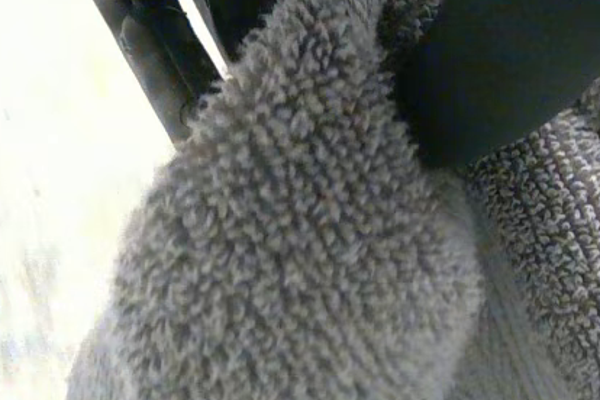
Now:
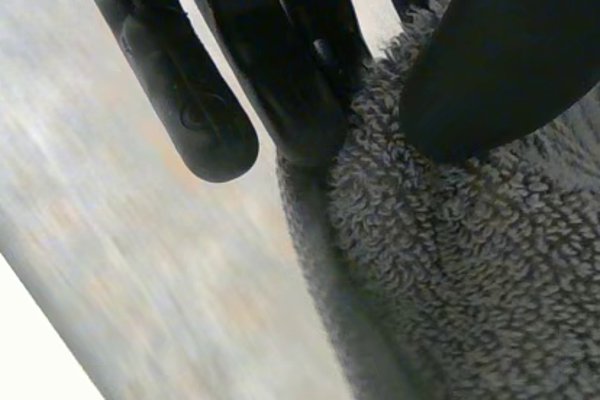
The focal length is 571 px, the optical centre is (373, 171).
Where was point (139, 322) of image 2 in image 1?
out of view
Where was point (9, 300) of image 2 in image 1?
out of view
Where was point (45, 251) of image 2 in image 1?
out of view
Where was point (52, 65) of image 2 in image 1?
out of view
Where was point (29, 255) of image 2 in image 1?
out of view
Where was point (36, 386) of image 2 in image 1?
out of view
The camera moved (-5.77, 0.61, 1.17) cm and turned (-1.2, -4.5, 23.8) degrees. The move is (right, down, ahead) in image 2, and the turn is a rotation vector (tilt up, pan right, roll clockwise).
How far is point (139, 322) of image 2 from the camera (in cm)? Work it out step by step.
Match in image 1: out of view, so can't triangulate
Depth ≈ 64.0 cm
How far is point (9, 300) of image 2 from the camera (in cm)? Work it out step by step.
Match in image 1: out of view, so can't triangulate
Depth ≈ 62.7 cm
